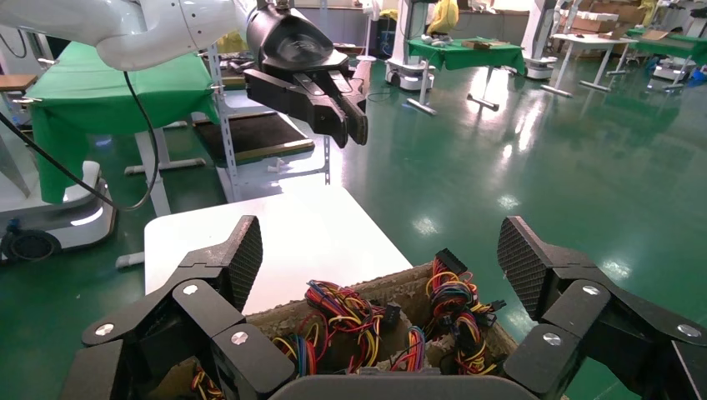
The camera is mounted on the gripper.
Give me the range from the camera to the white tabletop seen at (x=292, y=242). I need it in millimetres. Looks like 943 millimetres.
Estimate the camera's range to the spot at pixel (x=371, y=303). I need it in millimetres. Roughly 443 millimetres.
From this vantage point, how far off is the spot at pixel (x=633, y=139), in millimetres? It's about 2962 millimetres away.
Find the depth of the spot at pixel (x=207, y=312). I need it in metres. Around 0.088 metres.
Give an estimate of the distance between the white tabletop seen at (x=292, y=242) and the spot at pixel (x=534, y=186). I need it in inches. roughly 76.2 inches
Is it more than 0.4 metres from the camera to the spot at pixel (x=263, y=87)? no
